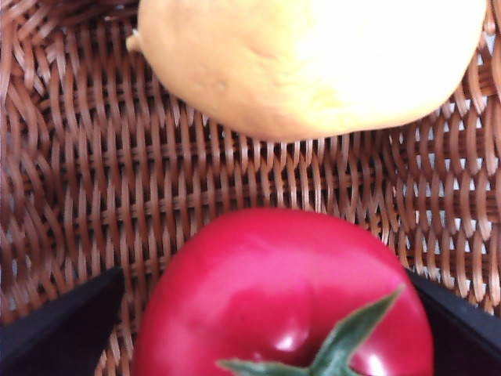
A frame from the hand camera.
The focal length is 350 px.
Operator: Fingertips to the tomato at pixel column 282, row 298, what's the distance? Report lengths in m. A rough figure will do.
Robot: 0.05
